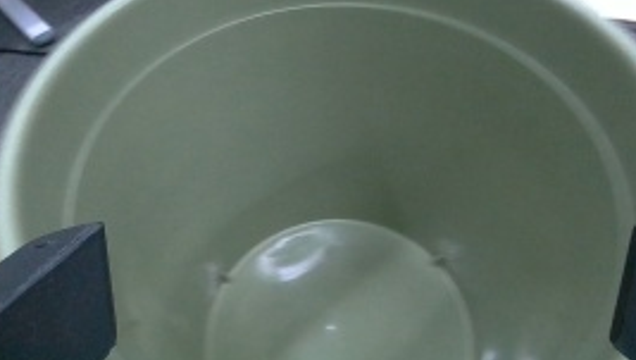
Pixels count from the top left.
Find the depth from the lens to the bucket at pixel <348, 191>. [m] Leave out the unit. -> 0.258
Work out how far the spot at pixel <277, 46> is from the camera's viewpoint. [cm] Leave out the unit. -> 23.6
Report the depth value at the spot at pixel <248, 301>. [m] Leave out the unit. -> 0.242
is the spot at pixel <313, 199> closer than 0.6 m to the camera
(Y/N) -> Y
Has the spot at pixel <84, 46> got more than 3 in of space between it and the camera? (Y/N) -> Y
